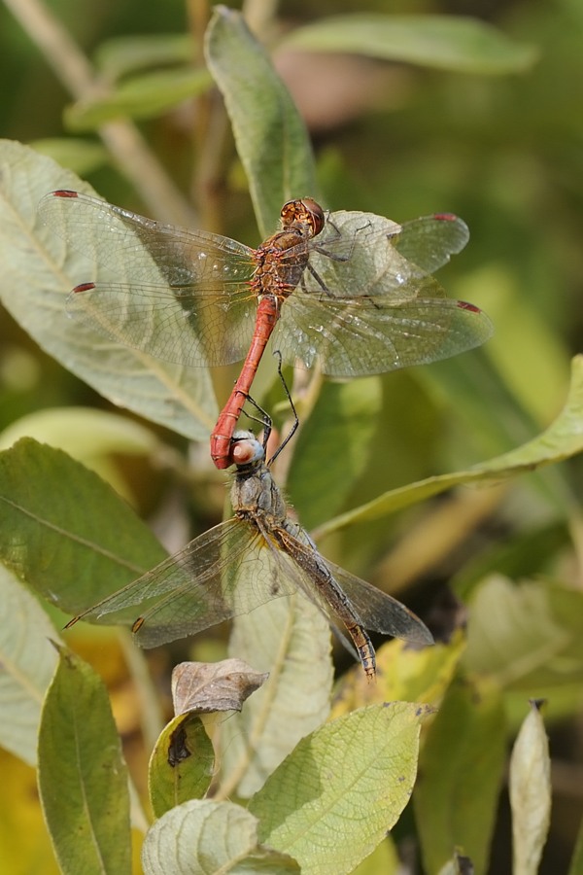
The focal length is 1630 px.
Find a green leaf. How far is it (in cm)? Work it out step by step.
Location: (418, 42)
Edge pixels: (286, 38), (534, 53)
Size in the image = sqrt((534 - 286)**2 + (53 - 38)**2) = 248 px
Real size ~ 4.2 cm
Distance from the camera = focal length * real size / size in the image = 1630 * 4.2 / 248 = 27.6 cm
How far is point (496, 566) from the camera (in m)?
0.263
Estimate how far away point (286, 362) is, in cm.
21.4
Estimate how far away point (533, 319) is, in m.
0.362
